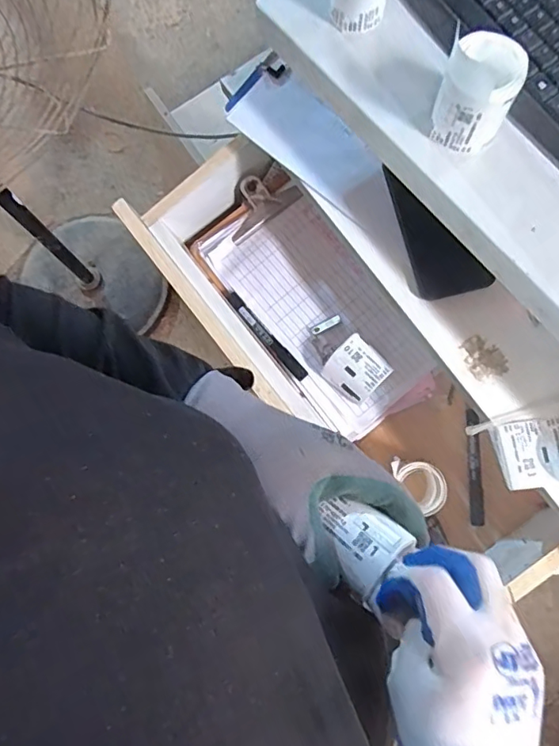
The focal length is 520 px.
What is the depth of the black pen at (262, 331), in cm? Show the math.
Opposite edges: (226, 293), (304, 379)
Real size across the view ~ 14.4 cm
Size in pixels = sqrt((304 - 226)**2 + (379 - 293)**2) = 116 px
Distance = focal length * real size / size in pixels = 520 * 14.4 / 116 = 64.6 cm
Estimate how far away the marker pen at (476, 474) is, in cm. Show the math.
Opposite edges: (472, 409), (477, 527)
Real size across the view ~ 14.6 cm
Size in pixels = sqrt((477 - 472)**2 + (527 - 409)**2) = 118 px
Distance = focal length * real size / size in pixels = 520 * 14.6 / 118 = 64.3 cm
